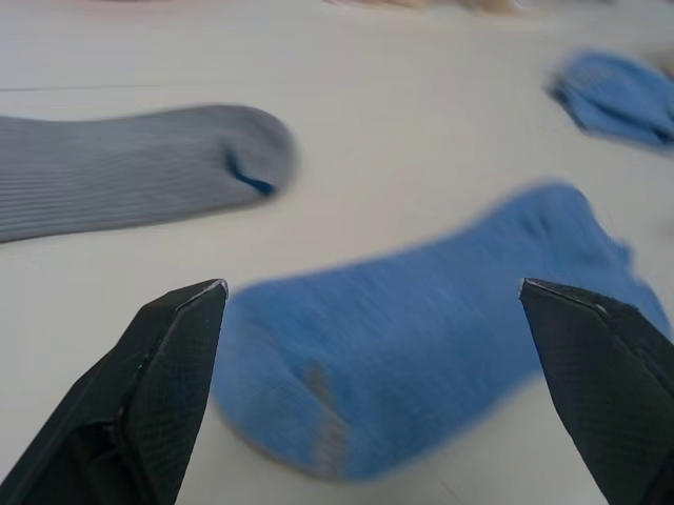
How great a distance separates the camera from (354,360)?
0.15 meters

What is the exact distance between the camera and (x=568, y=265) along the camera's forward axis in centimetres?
20.4

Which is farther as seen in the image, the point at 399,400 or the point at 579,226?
the point at 579,226

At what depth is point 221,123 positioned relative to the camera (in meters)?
0.22

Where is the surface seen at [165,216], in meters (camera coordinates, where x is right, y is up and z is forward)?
(-0.077, 0.015, 0.186)

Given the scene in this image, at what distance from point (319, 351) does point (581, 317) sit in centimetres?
9.2

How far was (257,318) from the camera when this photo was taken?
0.15 meters

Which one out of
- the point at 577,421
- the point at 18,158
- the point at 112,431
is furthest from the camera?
the point at 18,158

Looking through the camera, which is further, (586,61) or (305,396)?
(586,61)

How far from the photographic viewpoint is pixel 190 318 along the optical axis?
78 mm

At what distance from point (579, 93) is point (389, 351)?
1.014ft

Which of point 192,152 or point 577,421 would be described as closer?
point 577,421

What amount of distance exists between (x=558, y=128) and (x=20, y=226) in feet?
1.11

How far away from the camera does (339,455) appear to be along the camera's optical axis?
5.16 inches

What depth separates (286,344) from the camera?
0.15 m

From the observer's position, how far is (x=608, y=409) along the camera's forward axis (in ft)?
0.23

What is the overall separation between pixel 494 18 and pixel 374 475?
1.650 feet

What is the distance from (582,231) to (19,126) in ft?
0.95

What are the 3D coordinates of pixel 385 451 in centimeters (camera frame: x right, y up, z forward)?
(1.6, -6.6, 13.5)

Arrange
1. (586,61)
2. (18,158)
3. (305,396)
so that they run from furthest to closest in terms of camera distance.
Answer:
(586,61) → (18,158) → (305,396)

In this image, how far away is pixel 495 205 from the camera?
234mm

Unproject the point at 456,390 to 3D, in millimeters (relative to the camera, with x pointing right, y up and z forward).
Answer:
(43, -51, 150)

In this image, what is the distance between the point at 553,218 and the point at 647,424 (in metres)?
0.17
